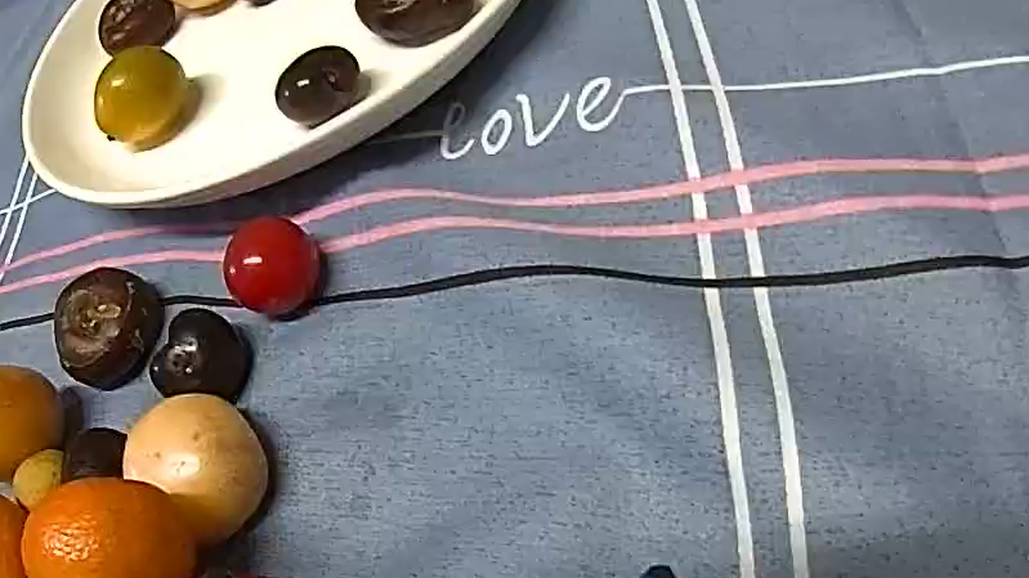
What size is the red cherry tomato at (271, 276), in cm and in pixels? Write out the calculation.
Real size ≈ 3.2 cm
Endpoints: (271, 216), (271, 317)
Apparent size = 317 − 216 = 101 px
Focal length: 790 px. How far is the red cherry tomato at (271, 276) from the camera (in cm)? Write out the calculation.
Distance from the camera = focal length × real size ÷ apparent size = 790 × 3.2 ÷ 101 = 25.0 cm
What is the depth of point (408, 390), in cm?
22.6
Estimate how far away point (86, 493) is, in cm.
17.8
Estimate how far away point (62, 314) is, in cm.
26.3
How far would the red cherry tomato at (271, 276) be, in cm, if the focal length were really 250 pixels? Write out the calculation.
Distance from the camera = focal length × real size ÷ apparent size = 250 × 3.2 ÷ 101 = 7.9 cm
